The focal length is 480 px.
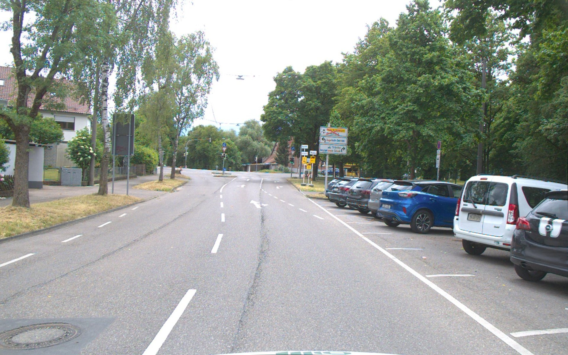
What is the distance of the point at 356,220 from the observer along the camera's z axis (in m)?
15.9

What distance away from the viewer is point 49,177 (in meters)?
33.3

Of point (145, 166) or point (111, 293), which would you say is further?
point (145, 166)

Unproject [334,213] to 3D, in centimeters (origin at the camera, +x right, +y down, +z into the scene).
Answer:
(177, 143, 1829)

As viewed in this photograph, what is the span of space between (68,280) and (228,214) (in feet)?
36.6

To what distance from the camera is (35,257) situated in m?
9.01

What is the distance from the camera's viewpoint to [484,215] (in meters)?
9.34

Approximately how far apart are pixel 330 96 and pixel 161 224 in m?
48.3

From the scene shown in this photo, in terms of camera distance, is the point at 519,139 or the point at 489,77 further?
the point at 489,77

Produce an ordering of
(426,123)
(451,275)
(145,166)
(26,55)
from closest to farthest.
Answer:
(451,275), (26,55), (426,123), (145,166)

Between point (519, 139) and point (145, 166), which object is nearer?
point (519, 139)

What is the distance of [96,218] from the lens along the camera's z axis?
16559mm

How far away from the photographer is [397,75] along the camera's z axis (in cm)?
2758

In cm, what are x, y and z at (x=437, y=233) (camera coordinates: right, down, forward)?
(434, 164, 1390)

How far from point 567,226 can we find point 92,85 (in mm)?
20598

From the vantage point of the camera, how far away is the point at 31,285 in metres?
6.77

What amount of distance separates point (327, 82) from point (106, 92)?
36327 mm

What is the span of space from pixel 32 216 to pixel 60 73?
4195 mm

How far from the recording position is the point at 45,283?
6907mm

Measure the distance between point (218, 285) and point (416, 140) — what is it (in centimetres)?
2202

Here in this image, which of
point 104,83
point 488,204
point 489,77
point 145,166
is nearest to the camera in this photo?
point 488,204

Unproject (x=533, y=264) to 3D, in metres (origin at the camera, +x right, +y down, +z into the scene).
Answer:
(3.66, 1.29, 7.13)

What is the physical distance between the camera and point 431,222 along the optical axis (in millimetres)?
13917
